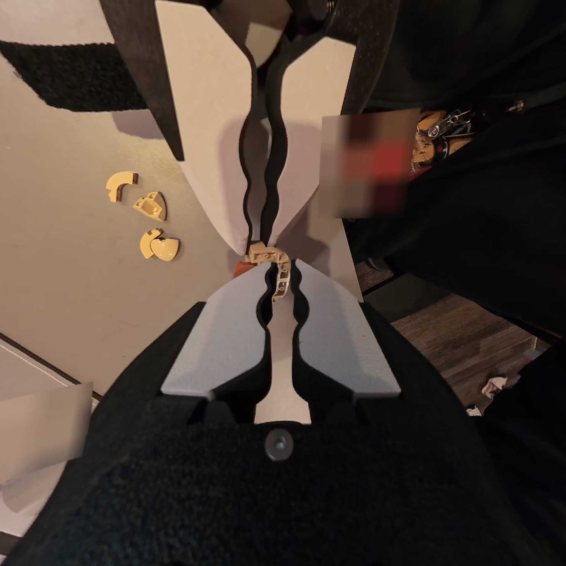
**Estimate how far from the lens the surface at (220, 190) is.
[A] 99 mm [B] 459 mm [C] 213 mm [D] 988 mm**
A

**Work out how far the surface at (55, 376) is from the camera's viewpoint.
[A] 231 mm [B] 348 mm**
A

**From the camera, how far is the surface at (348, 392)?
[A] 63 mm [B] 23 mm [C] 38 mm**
A

